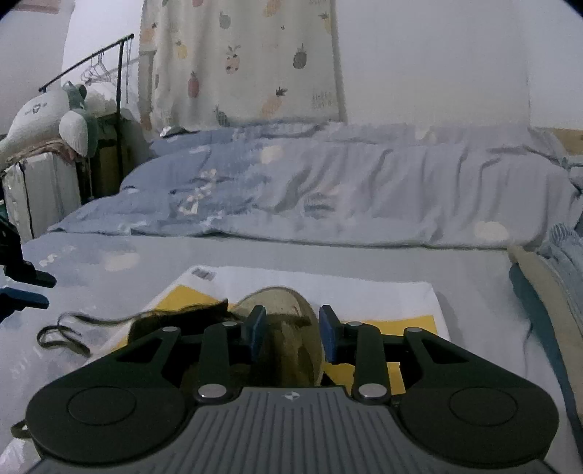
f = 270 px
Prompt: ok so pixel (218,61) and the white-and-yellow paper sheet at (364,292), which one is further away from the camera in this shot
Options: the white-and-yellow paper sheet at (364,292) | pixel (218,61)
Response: pixel (218,61)

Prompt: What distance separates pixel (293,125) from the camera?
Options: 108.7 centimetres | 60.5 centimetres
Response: 108.7 centimetres

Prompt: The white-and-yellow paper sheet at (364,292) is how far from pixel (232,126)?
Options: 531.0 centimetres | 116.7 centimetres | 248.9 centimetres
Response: 116.7 centimetres

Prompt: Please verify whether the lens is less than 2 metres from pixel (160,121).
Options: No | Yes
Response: Yes

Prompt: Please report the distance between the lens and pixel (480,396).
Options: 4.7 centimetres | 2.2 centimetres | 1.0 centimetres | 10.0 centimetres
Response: 4.7 centimetres

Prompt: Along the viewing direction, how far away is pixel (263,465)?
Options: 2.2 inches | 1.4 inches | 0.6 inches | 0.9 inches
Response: 1.4 inches

